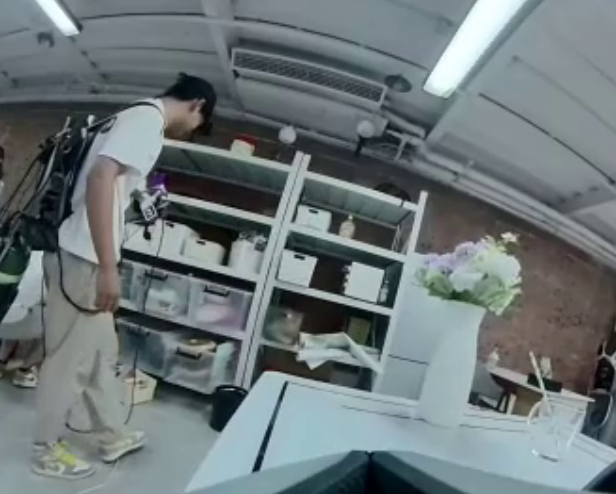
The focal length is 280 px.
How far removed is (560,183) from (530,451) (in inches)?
137.82

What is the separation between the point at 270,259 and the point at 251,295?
287 millimetres

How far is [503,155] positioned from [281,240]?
2477mm

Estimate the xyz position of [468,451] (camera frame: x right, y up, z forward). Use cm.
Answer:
(23.5, -30.5, 31.1)

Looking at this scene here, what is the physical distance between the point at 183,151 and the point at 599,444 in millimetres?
2930

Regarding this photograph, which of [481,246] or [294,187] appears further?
[294,187]

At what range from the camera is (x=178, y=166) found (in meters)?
2.776

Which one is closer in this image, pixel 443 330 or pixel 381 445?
pixel 381 445

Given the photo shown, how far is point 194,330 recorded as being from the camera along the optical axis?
6.890 ft

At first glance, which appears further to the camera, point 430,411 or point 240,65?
point 240,65

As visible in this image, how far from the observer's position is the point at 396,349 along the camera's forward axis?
2.023 metres

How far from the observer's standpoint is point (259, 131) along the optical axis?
3.037 m

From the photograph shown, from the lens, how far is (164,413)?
1.698m

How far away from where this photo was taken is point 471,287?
439mm

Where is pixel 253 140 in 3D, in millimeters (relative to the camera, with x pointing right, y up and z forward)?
(-472, 905, 2470)

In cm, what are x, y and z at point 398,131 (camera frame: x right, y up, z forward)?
(81.4, 112.9, 261.0)

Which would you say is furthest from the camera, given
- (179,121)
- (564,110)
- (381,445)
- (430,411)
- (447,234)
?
(447,234)

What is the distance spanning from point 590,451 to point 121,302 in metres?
2.679

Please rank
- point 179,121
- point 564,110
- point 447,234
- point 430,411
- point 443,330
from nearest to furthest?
point 430,411
point 443,330
point 179,121
point 564,110
point 447,234

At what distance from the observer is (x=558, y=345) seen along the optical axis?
2.634 m

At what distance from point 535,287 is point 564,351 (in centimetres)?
105.3

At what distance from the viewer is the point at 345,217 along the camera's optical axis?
2.797 m

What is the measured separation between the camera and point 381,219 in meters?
2.705
